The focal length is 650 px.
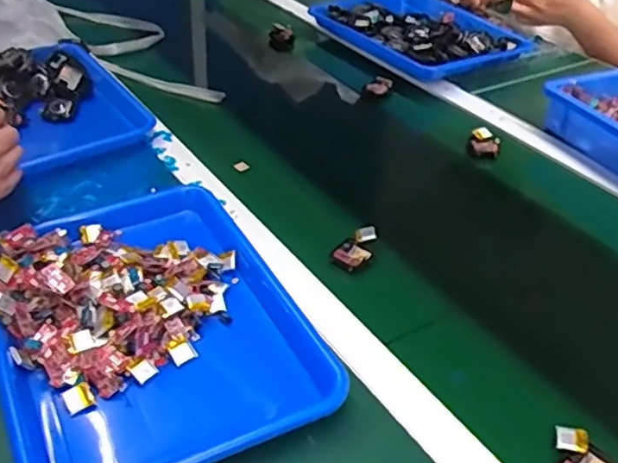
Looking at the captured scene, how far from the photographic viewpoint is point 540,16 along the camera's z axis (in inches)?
42.01

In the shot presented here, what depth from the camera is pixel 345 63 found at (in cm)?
116.7

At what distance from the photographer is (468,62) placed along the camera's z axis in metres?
0.975

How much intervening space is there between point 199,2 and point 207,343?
3.657 ft

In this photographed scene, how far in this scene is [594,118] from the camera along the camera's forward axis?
824 millimetres

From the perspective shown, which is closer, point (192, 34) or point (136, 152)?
point (136, 152)

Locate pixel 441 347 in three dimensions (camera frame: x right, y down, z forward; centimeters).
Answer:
(11.4, 10.1, 56.2)

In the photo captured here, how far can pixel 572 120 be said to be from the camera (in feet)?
2.767

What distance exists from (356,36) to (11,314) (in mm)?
734

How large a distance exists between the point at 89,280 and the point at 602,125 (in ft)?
2.085

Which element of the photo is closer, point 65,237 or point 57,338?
point 57,338

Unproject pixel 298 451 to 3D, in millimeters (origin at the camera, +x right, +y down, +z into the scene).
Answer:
(-8, 167, 485)

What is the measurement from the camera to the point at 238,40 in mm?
1546

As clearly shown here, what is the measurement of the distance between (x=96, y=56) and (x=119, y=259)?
538 millimetres

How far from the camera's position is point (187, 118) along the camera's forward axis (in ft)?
5.249

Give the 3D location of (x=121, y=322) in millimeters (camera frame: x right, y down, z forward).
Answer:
(-160, 77, 541)

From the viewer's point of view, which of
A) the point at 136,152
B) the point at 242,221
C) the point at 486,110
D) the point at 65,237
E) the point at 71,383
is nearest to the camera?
the point at 71,383

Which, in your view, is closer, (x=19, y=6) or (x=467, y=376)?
(x=467, y=376)

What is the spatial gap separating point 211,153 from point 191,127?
6.11 inches

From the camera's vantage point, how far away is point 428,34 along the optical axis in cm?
105.2

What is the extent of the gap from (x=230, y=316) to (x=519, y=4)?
788 mm

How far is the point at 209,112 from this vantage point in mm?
1627

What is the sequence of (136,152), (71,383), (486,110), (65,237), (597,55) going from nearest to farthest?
(71,383), (65,237), (136,152), (486,110), (597,55)
